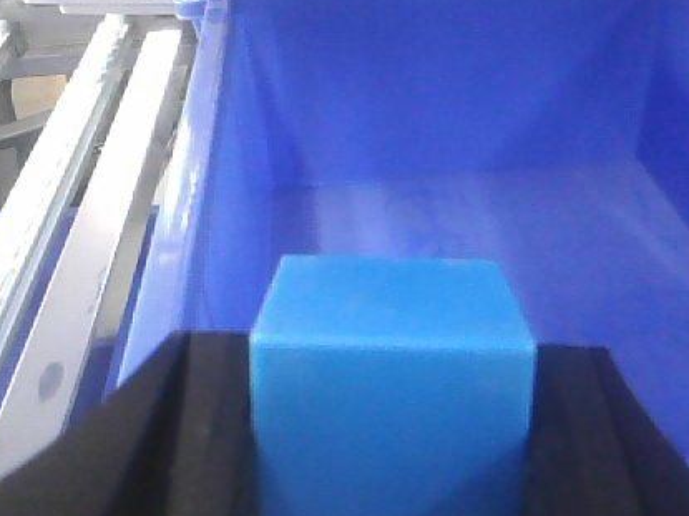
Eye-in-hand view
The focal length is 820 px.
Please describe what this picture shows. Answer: The picture shows a bright blue block held between two dark gripper fingers above a deeper blue open container, with pale metallic bars to the left.
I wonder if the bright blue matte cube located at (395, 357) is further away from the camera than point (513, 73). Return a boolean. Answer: false
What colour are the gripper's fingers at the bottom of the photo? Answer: The gripper's fingers are black.
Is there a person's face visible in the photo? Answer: No, there is not.
